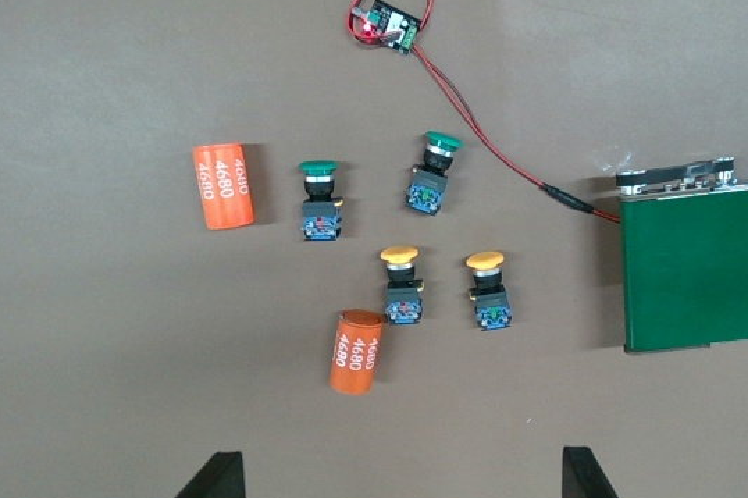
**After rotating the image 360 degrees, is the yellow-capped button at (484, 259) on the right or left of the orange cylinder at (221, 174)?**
Right

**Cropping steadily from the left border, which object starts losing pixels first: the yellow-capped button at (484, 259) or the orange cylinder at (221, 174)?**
The orange cylinder

